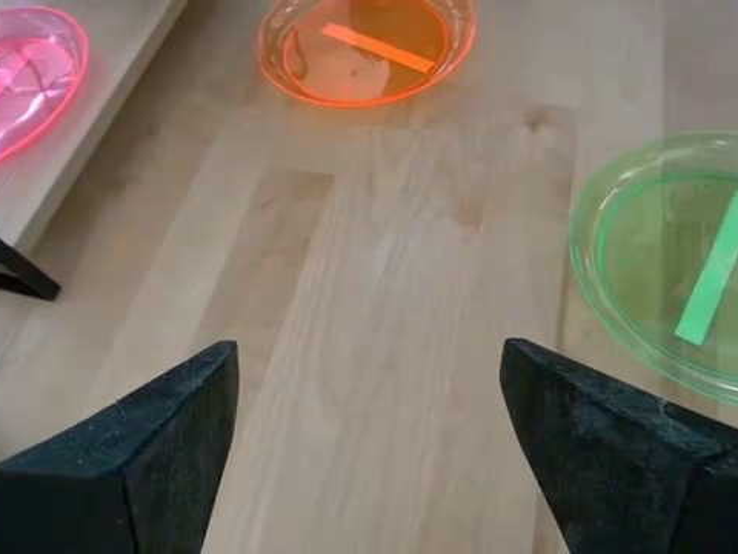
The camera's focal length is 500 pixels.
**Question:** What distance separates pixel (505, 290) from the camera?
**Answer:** About 272 millimeters.

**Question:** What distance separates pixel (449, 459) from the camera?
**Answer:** About 233 millimeters.

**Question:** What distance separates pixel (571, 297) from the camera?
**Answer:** About 267 millimeters.

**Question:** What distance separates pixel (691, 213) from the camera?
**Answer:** About 285 millimeters.

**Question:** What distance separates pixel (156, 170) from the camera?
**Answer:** About 334 millimeters.

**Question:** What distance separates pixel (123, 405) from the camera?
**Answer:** About 71 millimeters.

